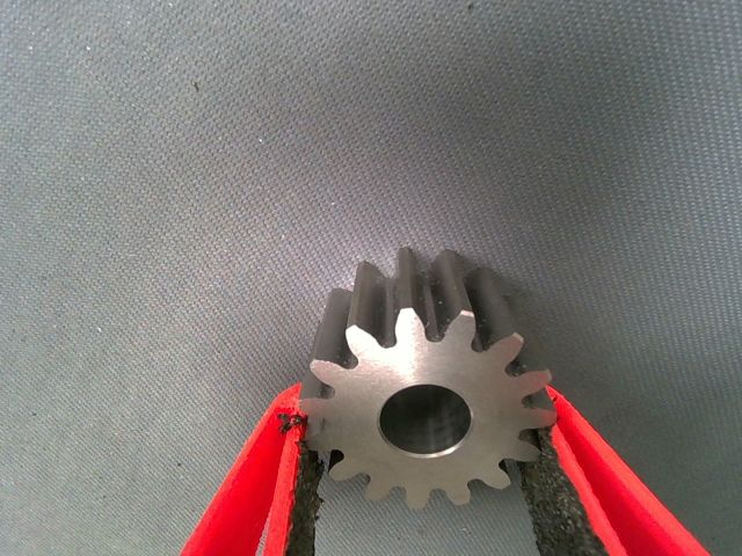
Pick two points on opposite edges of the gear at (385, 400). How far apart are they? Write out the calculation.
True size ≈ 3.9 cm
Opposite edges: (309, 443), (514, 330)
Apparent size = √((514 − 309)² + (443 − 330)²) = 234 px
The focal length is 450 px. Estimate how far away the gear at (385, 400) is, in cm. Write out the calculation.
Distance = focal length × true size ÷ apparent size = 450 × 3.9 ÷ 234 = 7.5 cm
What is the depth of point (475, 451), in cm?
7.5
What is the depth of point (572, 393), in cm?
9.9
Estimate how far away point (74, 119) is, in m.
0.078
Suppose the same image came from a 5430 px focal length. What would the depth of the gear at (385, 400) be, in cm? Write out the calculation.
Distance = focal length × true size ÷ apparent size = 5430 × 3.9 ÷ 234 = 90.5 cm
